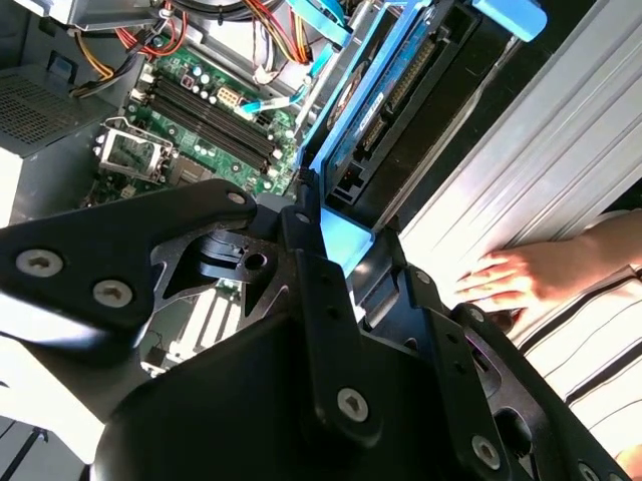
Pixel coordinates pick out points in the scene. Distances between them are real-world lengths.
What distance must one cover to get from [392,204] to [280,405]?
0.09 meters

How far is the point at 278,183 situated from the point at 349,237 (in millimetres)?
307

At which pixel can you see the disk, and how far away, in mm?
(386, 105), 128 mm

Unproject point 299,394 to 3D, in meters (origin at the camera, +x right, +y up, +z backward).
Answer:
(-0.003, -0.027, -0.067)

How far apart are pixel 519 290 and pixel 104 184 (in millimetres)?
490

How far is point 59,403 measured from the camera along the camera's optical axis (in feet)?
0.20

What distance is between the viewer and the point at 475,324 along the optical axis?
0.11 m

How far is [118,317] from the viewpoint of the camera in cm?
6.3

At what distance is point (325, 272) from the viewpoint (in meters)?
0.09

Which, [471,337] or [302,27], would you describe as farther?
[302,27]

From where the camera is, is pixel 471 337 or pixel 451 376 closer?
pixel 451 376

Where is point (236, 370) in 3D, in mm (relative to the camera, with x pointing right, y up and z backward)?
(-14, -23, -67)

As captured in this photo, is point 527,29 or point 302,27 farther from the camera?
point 302,27

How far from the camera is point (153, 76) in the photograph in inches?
14.73

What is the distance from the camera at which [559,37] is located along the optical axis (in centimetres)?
21.9

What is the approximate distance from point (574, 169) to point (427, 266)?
7.73 inches

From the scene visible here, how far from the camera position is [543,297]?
0.45 metres

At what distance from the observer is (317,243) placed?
0.352 feet
